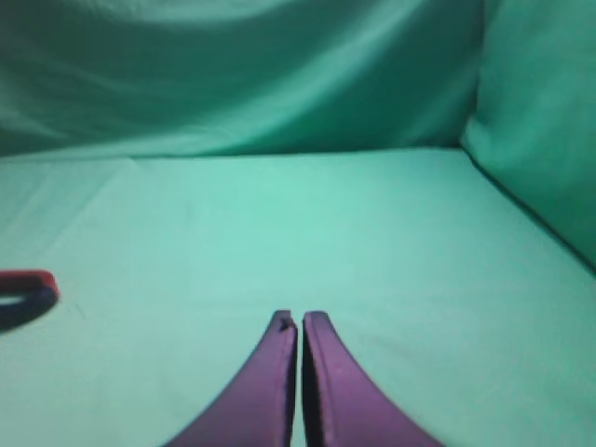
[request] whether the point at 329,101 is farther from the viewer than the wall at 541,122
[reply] Yes.
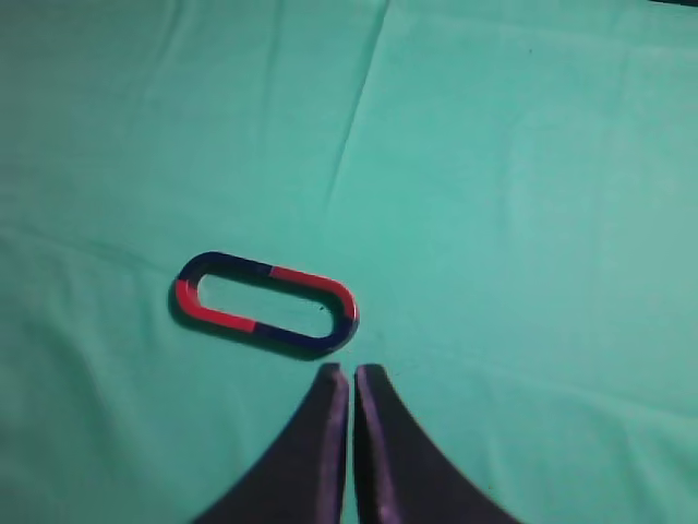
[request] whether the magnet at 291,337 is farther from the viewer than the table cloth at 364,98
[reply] No.
